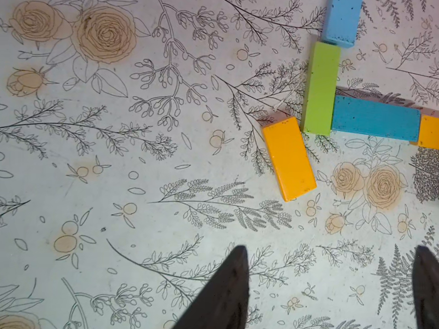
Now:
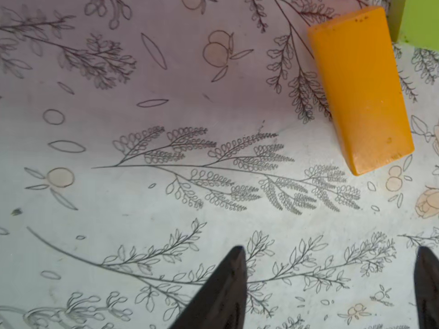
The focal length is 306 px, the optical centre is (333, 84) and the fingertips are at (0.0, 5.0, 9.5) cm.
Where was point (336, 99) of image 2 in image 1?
[276, 162]
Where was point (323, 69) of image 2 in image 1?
[269, 147]
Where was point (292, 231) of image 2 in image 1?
[252, 242]
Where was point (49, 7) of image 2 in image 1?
[141, 122]
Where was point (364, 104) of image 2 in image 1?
[288, 162]
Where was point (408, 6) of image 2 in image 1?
[307, 115]
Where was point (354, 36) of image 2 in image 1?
[282, 130]
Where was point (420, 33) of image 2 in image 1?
[314, 127]
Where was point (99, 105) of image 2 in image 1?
[156, 168]
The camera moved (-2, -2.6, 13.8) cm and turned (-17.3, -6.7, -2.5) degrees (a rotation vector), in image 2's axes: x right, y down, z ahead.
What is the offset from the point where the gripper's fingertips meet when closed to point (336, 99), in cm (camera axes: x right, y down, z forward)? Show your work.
In image 1: (276, 162)
Lens distortion: small, but non-square pixels can throw off triangulation
Depth ~ 11.7 cm
Right of the camera = (x - centre x) * depth / focal length = (336 - 333) * 11.7 / 306 = 0.1 cm
Down from the camera = (y - centre y) * depth / focal length = (99 - 84) * 11.7 / 306 = 0.6 cm
From the fingertips = (right, down, depth) - fingertips = (0.1, 0.6, 11.7) - (0.0, 5.0, 9.5) = (0.1, -4.4, 2.2) cm
Would closing now pinch that exact spot? no
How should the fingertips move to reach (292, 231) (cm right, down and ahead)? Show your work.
In image 1: (252, 242)
Lens distortion: small
Without the rotation = (252, 242) rotated by (17.3, 6.7, 2.5) degrees = (291, 133)
Shift in y = 133 - 231 = -98 px
Pixels from centre = 133 - 84 = 49 px
Depth = (focal length * move down - pixels from centre * move ahead) / shift = (306 * (-2.6) - 49 * 13.8) / (-98) = (-795.6 - 676.2) / (-98) = -1471.8 / (-98) = 15.0 cm
Right of the camera ~ -2.0 cm
Down from the camera ~ 6.7 cm
From the fingertips = (right, down, depth) - fingertips = (-2.0, 6.7, 15.0) - (0.0, 5.0, 9.5) = (-2.0, 1.7, 5.5) cm
Would closing now pinch that exact spot? no
